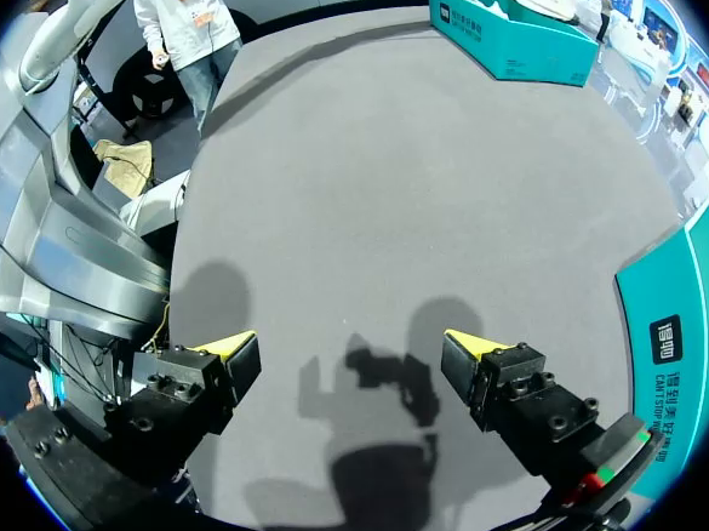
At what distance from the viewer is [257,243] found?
1.006 feet

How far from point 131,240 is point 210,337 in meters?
0.507

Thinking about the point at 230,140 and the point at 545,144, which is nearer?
the point at 545,144

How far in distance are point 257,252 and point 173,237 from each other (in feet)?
2.038

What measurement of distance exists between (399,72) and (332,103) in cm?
15.6

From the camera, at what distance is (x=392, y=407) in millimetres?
221

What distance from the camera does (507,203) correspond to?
10.53 inches

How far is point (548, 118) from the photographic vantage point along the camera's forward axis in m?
0.298

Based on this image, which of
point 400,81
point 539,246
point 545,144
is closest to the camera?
point 539,246

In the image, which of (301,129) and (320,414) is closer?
(320,414)

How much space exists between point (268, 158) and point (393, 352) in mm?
323

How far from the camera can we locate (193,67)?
2.460ft

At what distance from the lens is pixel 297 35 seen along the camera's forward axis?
21.87 inches

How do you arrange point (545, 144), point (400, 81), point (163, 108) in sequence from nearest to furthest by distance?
1. point (545, 144)
2. point (400, 81)
3. point (163, 108)

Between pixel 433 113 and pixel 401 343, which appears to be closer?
pixel 401 343

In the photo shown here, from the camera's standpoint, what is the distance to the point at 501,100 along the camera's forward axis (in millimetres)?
326

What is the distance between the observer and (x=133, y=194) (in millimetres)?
1122

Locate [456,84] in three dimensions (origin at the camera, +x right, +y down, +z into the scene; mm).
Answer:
(188, -323, 353)

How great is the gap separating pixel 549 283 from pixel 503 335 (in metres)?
0.084

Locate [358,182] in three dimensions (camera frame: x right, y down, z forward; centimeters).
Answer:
(0.5, -10.4, 31.1)

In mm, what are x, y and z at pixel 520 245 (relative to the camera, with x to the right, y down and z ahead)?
(189, -19, 249)

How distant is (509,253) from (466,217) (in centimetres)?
6.6

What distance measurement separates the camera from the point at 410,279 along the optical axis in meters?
0.261
